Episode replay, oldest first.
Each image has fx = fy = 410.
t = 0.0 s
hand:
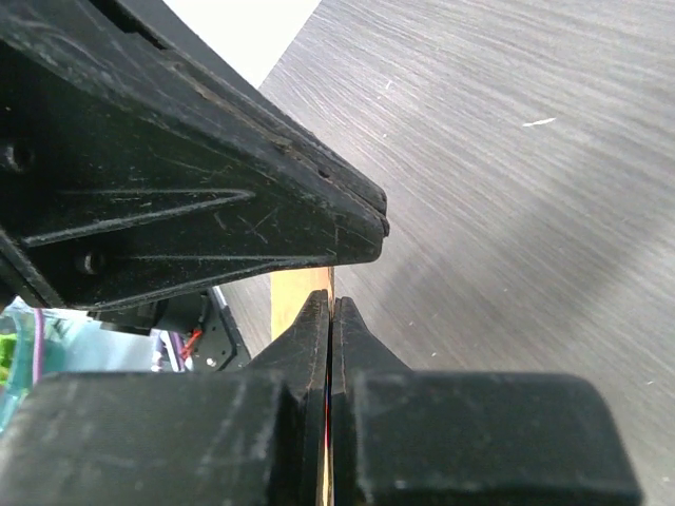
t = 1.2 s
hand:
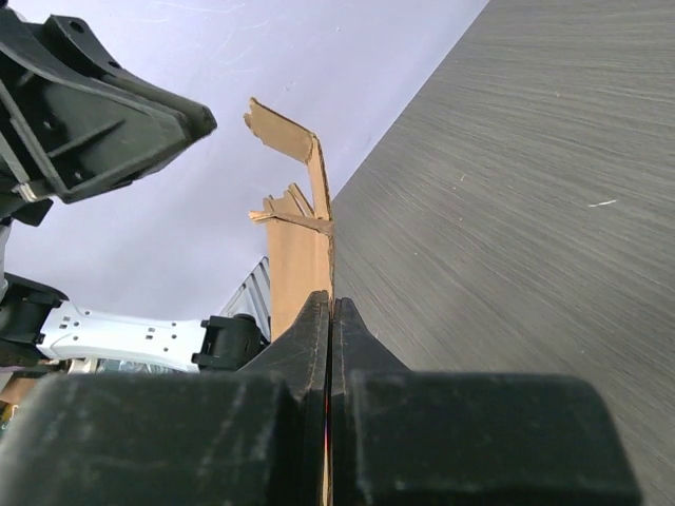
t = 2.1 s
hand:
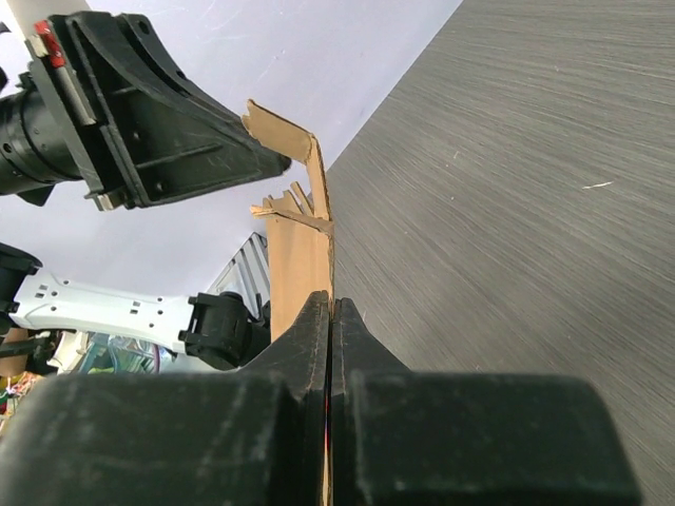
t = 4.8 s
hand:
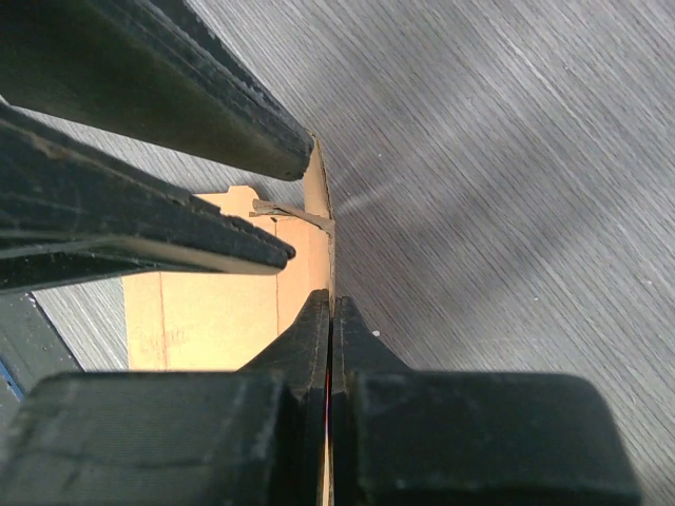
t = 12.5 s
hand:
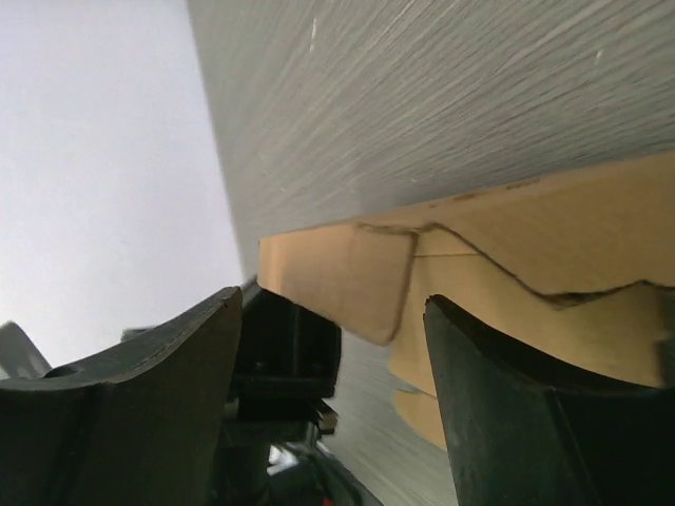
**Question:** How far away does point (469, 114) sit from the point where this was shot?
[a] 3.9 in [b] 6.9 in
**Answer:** [b]

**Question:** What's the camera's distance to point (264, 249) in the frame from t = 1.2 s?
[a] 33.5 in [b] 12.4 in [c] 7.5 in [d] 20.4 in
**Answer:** [a]

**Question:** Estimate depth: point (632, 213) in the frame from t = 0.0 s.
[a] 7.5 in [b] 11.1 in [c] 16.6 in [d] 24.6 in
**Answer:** [b]

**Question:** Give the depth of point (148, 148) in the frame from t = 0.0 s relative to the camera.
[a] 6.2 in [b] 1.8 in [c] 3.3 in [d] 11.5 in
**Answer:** [c]

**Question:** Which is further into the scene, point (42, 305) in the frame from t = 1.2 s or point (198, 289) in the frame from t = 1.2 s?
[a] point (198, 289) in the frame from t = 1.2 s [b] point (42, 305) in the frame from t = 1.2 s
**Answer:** [a]

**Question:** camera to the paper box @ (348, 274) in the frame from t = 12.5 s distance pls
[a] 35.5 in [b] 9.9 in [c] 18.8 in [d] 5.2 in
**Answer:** [d]

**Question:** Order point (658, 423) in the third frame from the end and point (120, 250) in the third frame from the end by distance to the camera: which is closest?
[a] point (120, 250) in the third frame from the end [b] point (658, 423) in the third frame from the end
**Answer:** [b]

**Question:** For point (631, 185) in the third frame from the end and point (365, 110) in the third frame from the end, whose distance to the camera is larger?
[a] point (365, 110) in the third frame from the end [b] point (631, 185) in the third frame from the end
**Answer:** [a]

